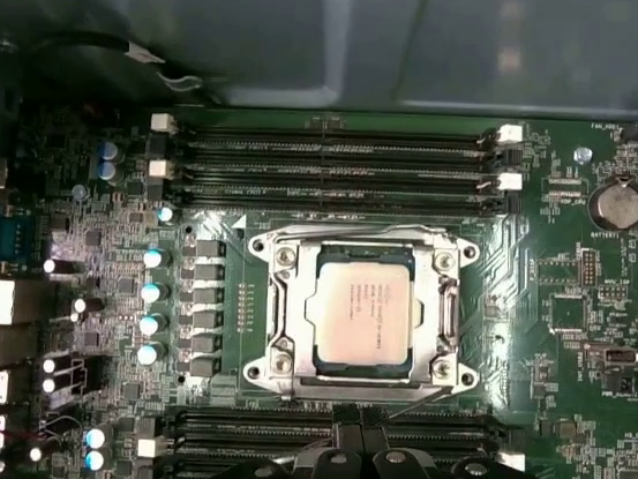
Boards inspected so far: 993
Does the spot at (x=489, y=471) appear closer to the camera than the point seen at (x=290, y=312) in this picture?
Yes.
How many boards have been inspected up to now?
993 boards
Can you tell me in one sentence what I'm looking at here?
A gripper reaches in from the bottom edge over a green computer motherboard with a processor held in a metal frame and memory slots on either side of it.
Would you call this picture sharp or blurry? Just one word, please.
Blurry
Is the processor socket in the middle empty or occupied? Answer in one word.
Occupied
